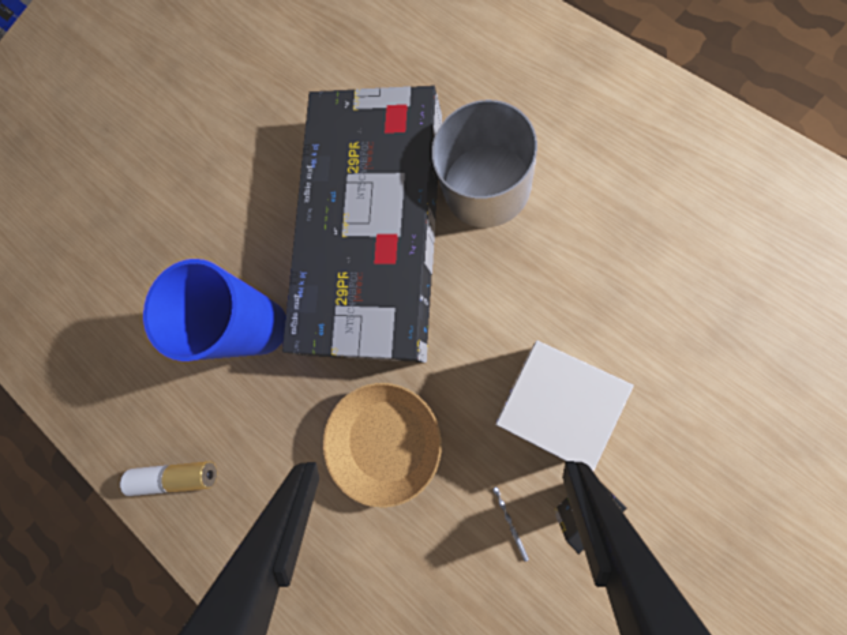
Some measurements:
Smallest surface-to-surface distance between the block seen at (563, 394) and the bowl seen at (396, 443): 4 centimetres
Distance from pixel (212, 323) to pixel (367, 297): 13 centimetres
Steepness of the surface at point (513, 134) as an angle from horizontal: 89°
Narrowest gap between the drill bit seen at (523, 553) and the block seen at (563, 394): 4 centimetres
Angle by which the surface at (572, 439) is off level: 0°
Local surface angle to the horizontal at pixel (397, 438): 0°
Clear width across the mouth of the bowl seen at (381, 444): 8 centimetres
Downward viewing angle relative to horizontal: 77°
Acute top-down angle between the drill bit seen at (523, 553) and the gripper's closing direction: 67°
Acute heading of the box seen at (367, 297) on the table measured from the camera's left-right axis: 86°
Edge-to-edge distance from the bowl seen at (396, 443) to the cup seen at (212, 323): 7 centimetres
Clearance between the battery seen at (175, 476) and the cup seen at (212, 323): 9 centimetres
